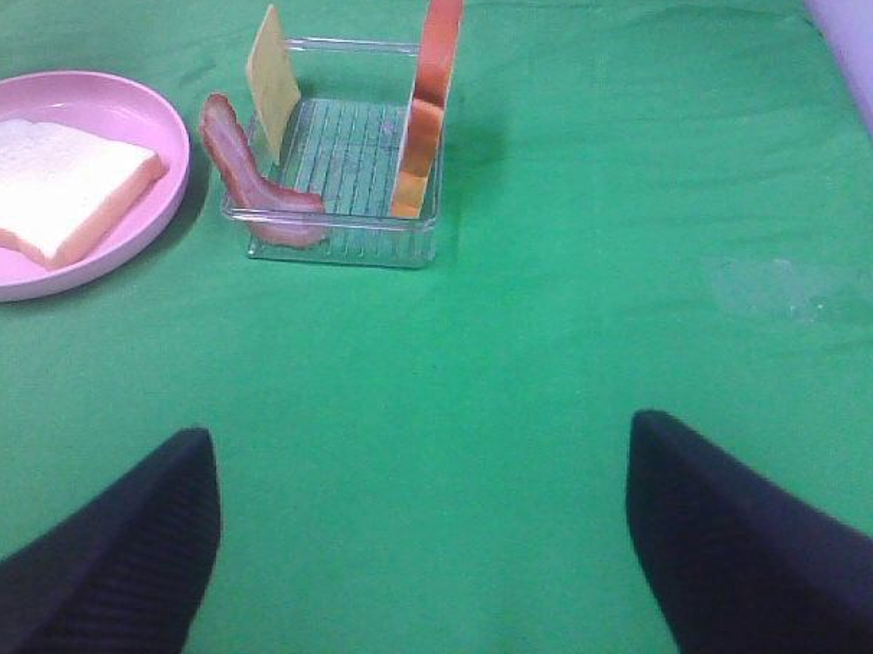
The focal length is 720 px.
If the gripper must avoid moving toward the bacon strip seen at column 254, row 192, should it shift right or left in the camera image? Answer: right
As seen from the camera, a string stretched from the gripper to the bacon strip would run in which direction, right or left? Answer: left
